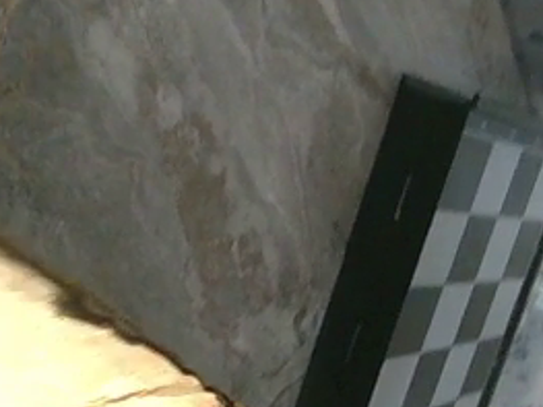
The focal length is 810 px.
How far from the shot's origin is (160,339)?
33.1cm

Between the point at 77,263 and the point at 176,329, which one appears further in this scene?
the point at 176,329

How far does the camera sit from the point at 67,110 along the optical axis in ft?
0.840

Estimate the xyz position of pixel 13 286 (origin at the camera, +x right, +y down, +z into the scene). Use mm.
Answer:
(-81, 26, 252)

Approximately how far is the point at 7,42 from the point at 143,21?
0.170ft

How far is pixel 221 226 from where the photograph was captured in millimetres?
337

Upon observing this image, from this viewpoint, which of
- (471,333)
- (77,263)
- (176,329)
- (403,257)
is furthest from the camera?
(471,333)

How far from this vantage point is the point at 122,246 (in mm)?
297

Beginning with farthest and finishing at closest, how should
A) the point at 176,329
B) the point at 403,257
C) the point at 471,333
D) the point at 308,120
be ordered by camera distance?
the point at 471,333, the point at 403,257, the point at 308,120, the point at 176,329

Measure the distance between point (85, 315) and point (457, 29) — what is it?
26.1 centimetres

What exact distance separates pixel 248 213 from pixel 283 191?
0.023 metres

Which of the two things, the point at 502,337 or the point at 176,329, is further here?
the point at 502,337

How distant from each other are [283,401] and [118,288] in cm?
15.9

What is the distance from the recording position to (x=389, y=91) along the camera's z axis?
1.324ft

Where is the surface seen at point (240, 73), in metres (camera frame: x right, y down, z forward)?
(-0.012, -0.050, 0.315)

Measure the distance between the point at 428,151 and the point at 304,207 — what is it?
0.070 metres

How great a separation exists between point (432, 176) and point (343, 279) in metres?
0.072

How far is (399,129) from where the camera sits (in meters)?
0.409

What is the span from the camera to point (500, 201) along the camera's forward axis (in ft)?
1.492

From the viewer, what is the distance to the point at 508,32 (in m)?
0.493

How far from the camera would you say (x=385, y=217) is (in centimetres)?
41.2

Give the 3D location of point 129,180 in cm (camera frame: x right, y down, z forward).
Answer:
(-5.1, -0.8, 28.8)

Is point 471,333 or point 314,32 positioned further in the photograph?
point 471,333
